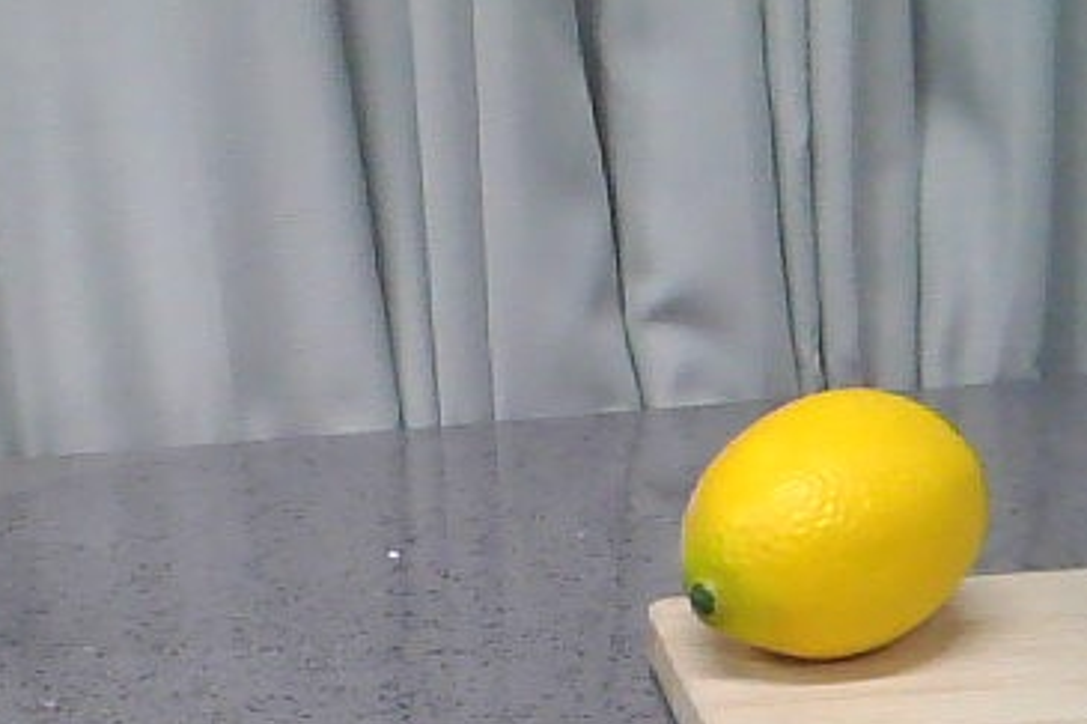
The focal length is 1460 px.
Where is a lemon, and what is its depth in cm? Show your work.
Location: (835, 522)
Endpoints: (683, 522), (987, 522)
Span in the image = 987 − 683 = 304 px
Real span ≈ 7.7 cm
Depth = focal length × real span ÷ span in the image = 1460 × 7.7 ÷ 304 = 37.0 cm
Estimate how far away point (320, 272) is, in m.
0.717
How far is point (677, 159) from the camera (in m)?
0.712
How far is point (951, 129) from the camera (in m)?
0.730
